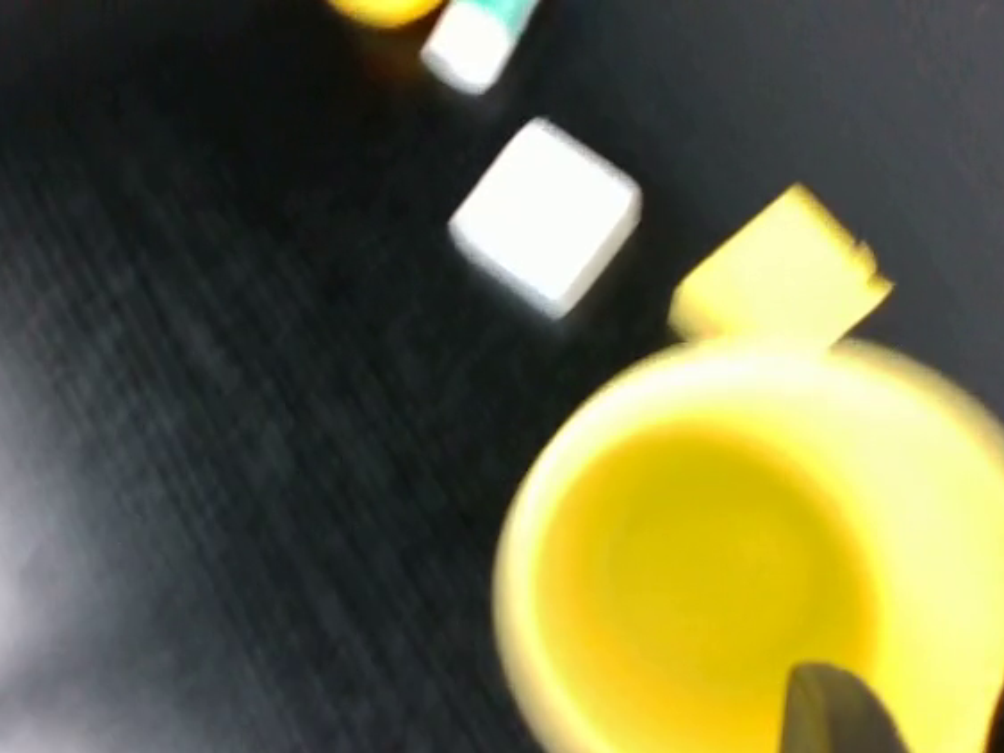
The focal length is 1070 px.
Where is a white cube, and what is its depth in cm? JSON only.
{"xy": [553, 213], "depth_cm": 29.7}
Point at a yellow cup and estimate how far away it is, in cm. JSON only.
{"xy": [755, 507], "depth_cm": 26.2}
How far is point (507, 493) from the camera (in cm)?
29.9
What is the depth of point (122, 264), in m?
0.318
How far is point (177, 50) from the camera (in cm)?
32.5
